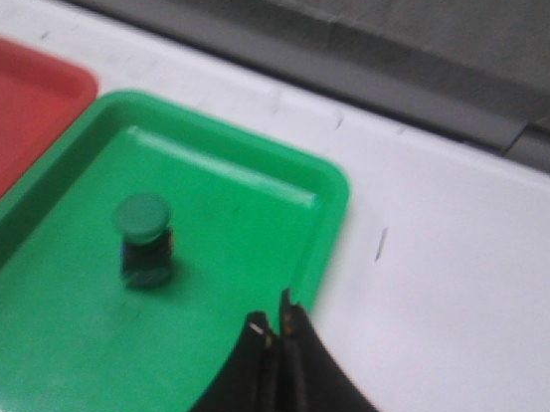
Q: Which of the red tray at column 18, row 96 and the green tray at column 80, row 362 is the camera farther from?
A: the red tray
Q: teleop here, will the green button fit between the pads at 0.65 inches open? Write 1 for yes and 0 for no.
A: 0
